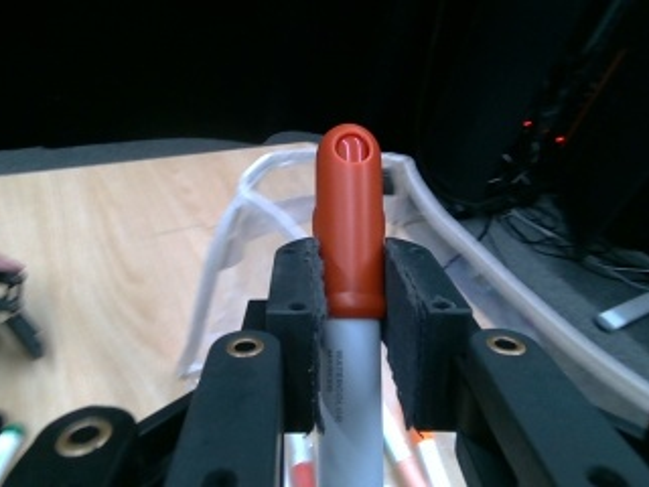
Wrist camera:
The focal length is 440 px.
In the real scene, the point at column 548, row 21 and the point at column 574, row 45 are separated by 48cm, point to point.
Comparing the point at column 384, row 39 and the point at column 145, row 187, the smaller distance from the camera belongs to the point at column 145, row 187.
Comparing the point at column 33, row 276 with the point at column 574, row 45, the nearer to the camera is the point at column 33, row 276.
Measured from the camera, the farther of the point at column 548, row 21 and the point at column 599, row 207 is the point at column 599, row 207.
